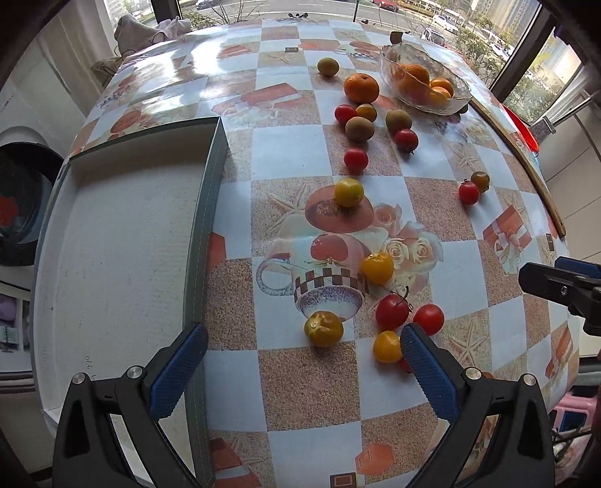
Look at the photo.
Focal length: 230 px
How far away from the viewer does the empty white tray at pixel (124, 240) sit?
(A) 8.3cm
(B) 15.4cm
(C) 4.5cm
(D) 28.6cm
(B) 15.4cm
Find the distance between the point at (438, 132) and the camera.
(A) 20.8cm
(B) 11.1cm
(A) 20.8cm
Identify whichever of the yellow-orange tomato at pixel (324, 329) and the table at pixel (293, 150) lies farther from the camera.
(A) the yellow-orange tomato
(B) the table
(B) the table
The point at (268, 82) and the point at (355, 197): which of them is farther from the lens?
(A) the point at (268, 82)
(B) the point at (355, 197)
(A) the point at (268, 82)
